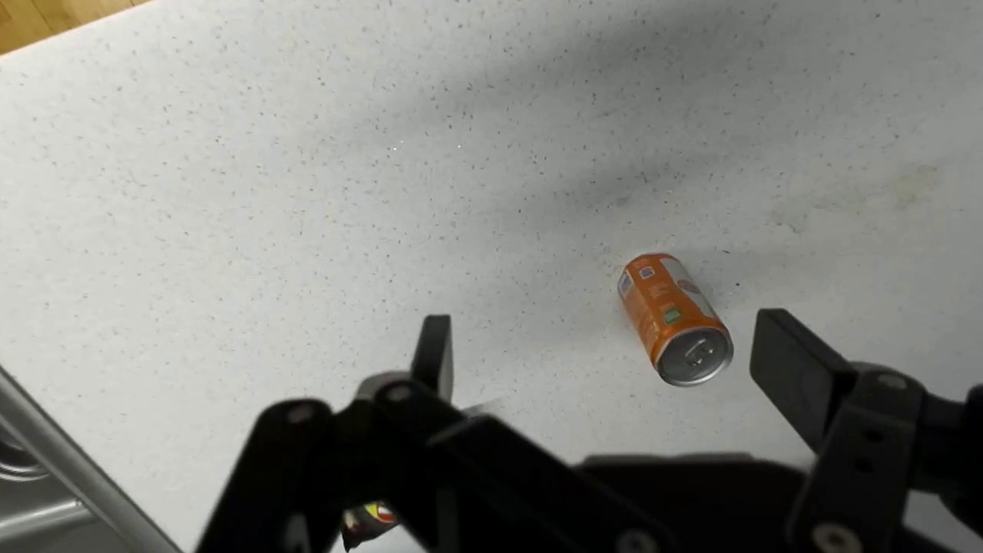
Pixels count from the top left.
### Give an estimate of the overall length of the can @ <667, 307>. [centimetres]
It's 10.4 cm long.

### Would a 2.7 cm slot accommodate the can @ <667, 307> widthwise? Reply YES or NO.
NO

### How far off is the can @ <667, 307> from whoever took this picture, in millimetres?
About 400 mm.

